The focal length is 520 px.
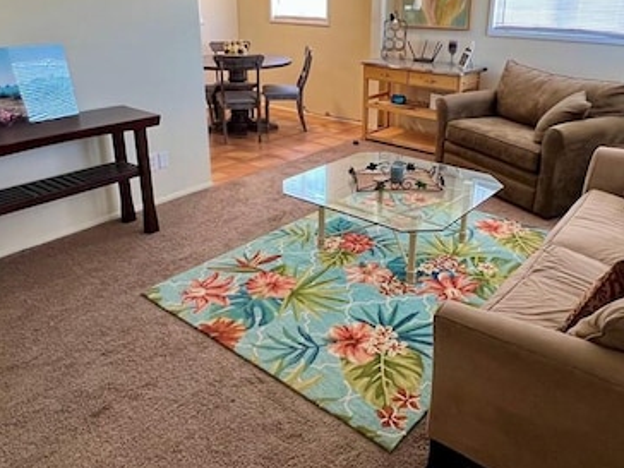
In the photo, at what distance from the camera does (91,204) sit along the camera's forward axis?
11.1 feet

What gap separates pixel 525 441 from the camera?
1.36 meters

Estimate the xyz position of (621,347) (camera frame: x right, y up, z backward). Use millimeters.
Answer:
(724, -260, -1186)

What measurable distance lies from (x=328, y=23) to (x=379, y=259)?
12.2 feet

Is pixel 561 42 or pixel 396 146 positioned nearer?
pixel 561 42

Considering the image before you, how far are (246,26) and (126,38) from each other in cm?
351

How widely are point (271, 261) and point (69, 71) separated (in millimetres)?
1598

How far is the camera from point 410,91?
514 cm

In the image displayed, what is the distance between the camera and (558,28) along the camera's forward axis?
13.6 feet

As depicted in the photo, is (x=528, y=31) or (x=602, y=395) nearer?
(x=602, y=395)

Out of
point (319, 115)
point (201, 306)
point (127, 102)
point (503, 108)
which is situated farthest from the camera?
point (319, 115)

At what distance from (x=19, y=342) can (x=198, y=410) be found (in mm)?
932

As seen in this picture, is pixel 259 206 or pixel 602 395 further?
pixel 259 206

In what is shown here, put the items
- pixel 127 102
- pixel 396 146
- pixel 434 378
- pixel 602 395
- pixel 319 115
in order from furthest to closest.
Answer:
pixel 319 115
pixel 396 146
pixel 127 102
pixel 434 378
pixel 602 395

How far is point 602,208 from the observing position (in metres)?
2.42

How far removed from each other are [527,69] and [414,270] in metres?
2.36

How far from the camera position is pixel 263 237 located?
318cm

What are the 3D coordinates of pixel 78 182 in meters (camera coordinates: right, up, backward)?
(-1.28, 0.30, -2.94)

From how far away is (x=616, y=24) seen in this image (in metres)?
3.85

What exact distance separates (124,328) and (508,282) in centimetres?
165

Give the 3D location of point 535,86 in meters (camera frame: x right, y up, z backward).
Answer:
(1.74, 1.15, -3.79)

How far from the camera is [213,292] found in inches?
104

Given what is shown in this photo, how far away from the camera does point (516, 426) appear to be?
4.45 ft
